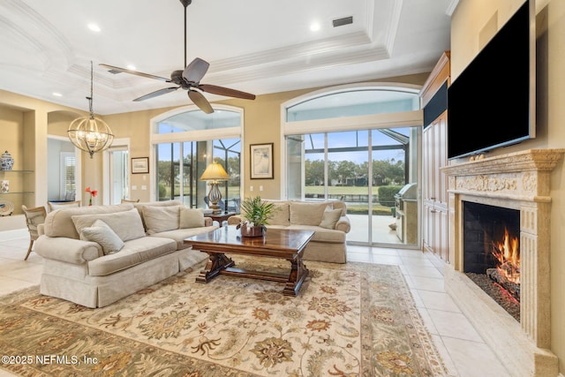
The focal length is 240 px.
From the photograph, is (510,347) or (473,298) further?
(473,298)

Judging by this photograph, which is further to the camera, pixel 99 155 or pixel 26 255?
pixel 99 155

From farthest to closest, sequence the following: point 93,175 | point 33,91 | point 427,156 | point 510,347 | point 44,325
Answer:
point 93,175 > point 33,91 > point 427,156 > point 44,325 > point 510,347

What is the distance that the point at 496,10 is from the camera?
1952 mm

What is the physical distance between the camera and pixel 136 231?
3199mm

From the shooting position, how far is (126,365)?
1576mm

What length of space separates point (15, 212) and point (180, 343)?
254 inches

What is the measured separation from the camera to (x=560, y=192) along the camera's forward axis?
135 cm

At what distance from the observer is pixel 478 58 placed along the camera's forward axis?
2.03 metres

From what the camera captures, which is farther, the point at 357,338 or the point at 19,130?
the point at 19,130

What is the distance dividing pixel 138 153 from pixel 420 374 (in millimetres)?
7098

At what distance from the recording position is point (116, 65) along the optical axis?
178 inches

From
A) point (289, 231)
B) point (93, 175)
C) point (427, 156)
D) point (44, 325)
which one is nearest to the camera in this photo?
point (44, 325)

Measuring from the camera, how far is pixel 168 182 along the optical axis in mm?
6469

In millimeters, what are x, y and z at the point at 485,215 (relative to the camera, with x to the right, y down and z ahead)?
(1957, 263, 2352)

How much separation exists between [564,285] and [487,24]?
207cm

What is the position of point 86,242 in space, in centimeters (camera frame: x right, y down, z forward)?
(-195, 53, 242)

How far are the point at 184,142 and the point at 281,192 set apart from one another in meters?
2.90

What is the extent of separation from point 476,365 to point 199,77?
3.51m

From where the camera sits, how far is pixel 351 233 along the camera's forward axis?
4.94 metres

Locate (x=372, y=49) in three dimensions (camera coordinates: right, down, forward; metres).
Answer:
(1.40, -2.16, 3.79)

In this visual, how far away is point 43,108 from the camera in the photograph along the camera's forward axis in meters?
5.63

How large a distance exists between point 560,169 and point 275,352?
6.64 ft
